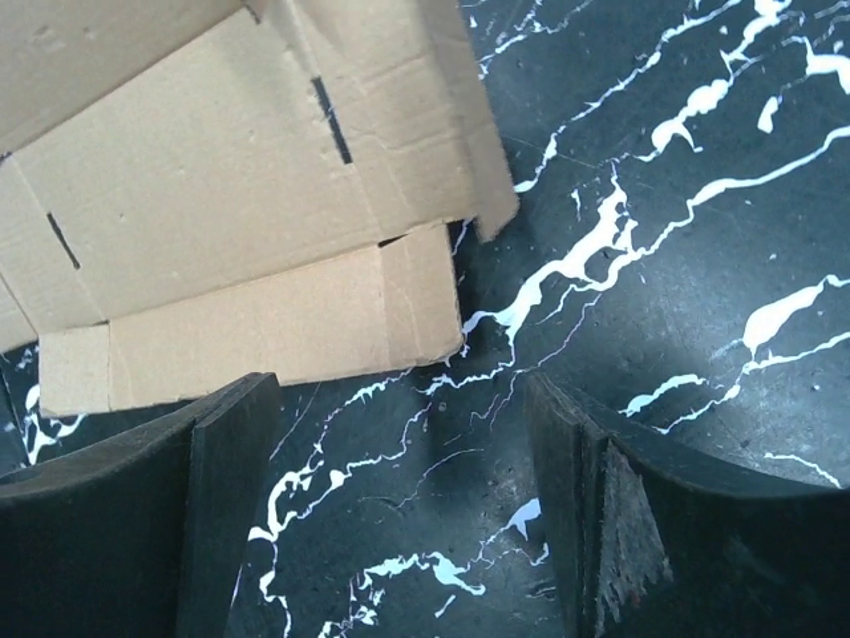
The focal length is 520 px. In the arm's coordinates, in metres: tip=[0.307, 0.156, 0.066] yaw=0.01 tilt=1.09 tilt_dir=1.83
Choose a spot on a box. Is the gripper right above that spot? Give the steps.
Box: at (234, 180)
Going straight down, the gripper lands at: (459, 388)
Error right in the picture ≈ -0.078 m
Error up in the picture ≈ 0.080 m
Picture right, in the arm's axes = (cos(yaw), sin(yaw)) = (cos(0.01), sin(0.01)) = (1.000, 0.010)
Picture up, in the arm's axes = (-sin(yaw), cos(yaw)) = (-0.010, 1.000)
Move = error right · picture right + error up · picture up = -0.078 · (1.000, 0.010) + 0.080 · (-0.010, 1.000) = (-0.079, 0.079) m
Goal = tip + move = (0.307, 0.156) + (-0.079, 0.079) = (0.228, 0.235) m
Distance to move = √((-0.079)² + 0.079²) = 0.112 m
Lined up (within 0.02 m)? 0.112 ≥ 0.02, so no
